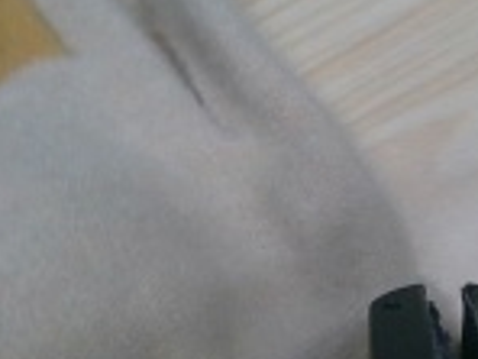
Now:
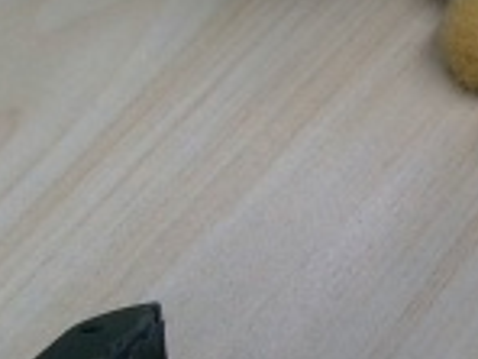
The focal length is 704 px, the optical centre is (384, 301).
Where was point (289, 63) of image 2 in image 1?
out of view
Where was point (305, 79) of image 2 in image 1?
out of view
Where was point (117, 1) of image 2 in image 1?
out of view
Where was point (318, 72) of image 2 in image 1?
out of view
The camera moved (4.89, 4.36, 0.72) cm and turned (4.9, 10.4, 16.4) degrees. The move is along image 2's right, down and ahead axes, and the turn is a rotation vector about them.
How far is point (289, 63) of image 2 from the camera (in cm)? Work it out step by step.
Match in image 1: out of view, so can't triangulate
Estimated depth ≈ 13.9 cm
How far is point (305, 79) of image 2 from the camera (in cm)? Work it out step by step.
Match in image 1: out of view, so can't triangulate
Estimated depth ≈ 13.7 cm
